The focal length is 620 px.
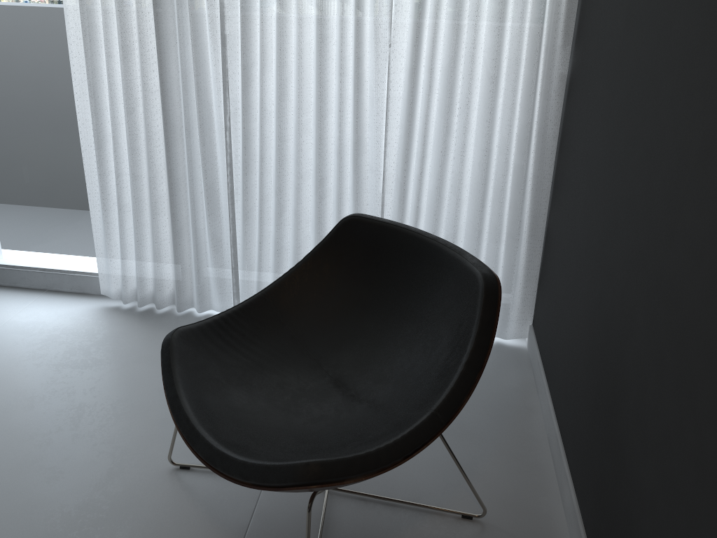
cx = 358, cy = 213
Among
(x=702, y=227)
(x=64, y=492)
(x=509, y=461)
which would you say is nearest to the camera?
(x=702, y=227)

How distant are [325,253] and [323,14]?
85 cm

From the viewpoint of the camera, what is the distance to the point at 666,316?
3.73 ft

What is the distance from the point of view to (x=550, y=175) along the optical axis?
2274 millimetres

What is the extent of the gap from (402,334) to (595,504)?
634 mm

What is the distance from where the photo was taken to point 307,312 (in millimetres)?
1903

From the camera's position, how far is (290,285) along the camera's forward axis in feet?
6.31

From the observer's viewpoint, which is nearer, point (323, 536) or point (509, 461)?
point (323, 536)

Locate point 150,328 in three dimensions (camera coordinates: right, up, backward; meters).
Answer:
(-0.86, -0.48, -2.55)

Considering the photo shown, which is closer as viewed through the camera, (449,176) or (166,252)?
(449,176)

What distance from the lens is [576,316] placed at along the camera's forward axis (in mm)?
1796

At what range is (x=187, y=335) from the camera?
1704mm

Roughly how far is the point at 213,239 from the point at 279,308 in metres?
0.74

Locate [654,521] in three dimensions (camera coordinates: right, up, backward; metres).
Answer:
(0.54, -0.56, -1.12)

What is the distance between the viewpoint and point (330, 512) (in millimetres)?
1703

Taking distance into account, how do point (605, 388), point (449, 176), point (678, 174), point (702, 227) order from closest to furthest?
point (702, 227), point (678, 174), point (605, 388), point (449, 176)

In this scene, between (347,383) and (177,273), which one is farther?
(177,273)

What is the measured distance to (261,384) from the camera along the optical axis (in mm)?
1733

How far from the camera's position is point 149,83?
7.74 ft

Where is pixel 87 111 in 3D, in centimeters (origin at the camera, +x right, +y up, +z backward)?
(-107, 40, -245)

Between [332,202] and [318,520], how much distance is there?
3.85ft

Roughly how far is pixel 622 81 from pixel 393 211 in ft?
3.56

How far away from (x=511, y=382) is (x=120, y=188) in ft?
5.63
